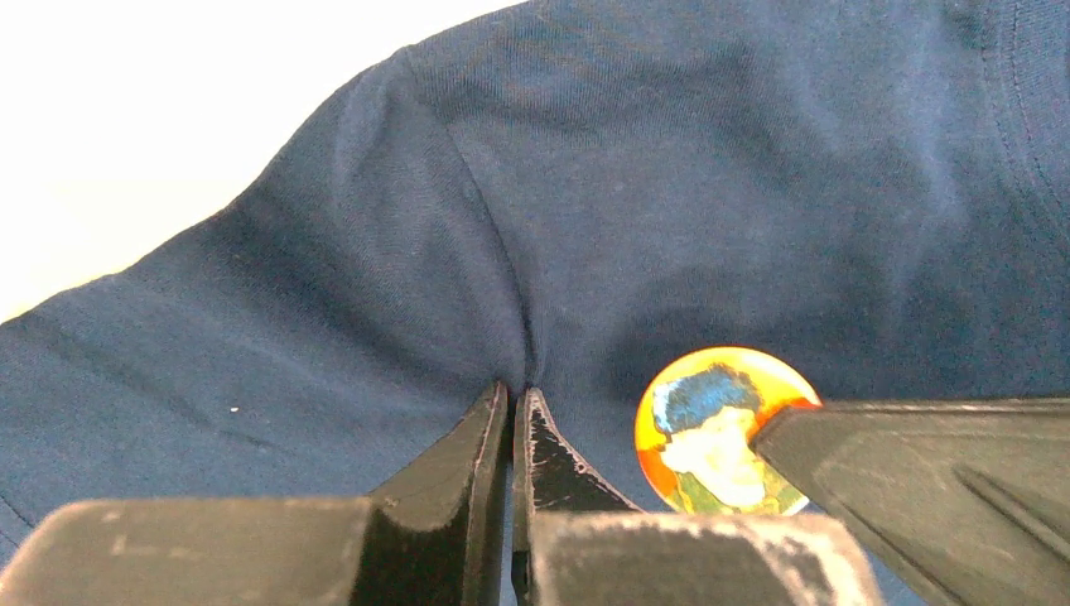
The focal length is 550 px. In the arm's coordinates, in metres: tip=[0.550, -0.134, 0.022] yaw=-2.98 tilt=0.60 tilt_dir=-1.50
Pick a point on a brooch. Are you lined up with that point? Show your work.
Brooch: at (707, 424)
Going straight down, the gripper lands at: (515, 394)
Error right in the picture ≈ 0.043 m
Error up in the picture ≈ 0.003 m
Picture right, in the arm's axes = (cos(yaw), sin(yaw)) = (cos(-2.98), sin(-2.98)) = (-0.987, -0.161)
Picture up, in the arm's axes = (-sin(yaw), cos(yaw)) = (0.161, -0.987)
Move = error right × picture right + error up × picture up = 0.043 × (-0.987, -0.161) + 0.003 × (0.161, -0.987) = (-0.042, -0.010) m
Target = tip + move = (0.550, -0.134) + (-0.042, -0.010) = (0.508, -0.144) m
Distance to move = √((-0.042)² + (-0.010)²) = 0.043 m
Lined up (within 0.02 m)? 0.043 ≥ 0.02, so no
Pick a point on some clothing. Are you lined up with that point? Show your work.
Clothing: at (630, 191)
Going straight down, the gripper lands at: (515, 394)
Error right in the picture ≈ 0.026 m
Error up in the picture ≈ 0.055 m
Picture right, in the arm's axes = (cos(yaw), sin(yaw)) = (cos(-2.98), sin(-2.98)) = (-0.987, -0.161)
Picture up, in the arm's axes = (-sin(yaw), cos(yaw)) = (0.161, -0.987)
Move = error right × picture right + error up × picture up = 0.026 × (-0.987, -0.161) + 0.055 × (0.161, -0.987) = (-0.017, -0.058) m
Target = tip + move = (0.550, -0.134) + (-0.017, -0.058) = (0.533, -0.192) m
Distance to move = √((-0.017)² + (-0.058)²) = 0.060 m
Lined up (within 0.02 m)? 0.060 ≥ 0.02, so no
